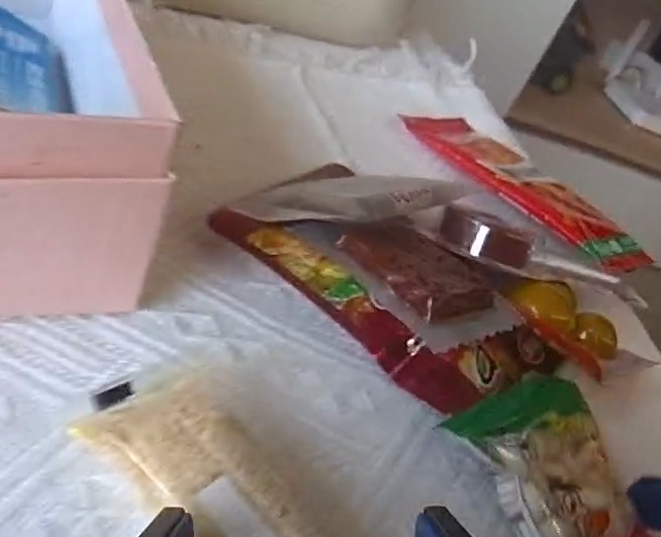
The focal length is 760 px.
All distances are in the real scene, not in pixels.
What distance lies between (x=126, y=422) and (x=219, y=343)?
2.18 inches

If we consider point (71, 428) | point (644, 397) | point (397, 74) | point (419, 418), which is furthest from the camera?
point (397, 74)

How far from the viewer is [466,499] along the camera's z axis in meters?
0.220

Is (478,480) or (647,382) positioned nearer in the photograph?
(478,480)

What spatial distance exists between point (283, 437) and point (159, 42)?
0.229 m

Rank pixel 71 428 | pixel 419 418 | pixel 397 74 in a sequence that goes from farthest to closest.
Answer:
pixel 397 74 > pixel 419 418 > pixel 71 428

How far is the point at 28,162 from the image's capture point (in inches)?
6.70

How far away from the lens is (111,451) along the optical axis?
174 millimetres

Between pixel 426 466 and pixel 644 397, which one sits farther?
pixel 644 397

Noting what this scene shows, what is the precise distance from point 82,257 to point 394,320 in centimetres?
9.9

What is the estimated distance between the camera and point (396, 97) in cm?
41.6

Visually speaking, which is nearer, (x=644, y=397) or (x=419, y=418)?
(x=419, y=418)

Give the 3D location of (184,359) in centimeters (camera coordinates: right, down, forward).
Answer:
(-4.3, 2.6, 21.8)

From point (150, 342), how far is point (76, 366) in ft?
0.083

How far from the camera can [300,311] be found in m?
0.254

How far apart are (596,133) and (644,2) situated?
1.209 feet

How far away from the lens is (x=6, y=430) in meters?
0.177

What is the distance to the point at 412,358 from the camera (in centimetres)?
23.6

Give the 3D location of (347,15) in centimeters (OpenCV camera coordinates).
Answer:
(1.0, -14.8, 42.7)

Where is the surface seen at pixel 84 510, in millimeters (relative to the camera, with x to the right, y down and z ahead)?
(-60, 58, 170)

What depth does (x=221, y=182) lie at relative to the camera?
291mm

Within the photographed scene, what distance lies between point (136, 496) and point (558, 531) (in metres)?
0.117

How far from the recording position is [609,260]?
1.101ft
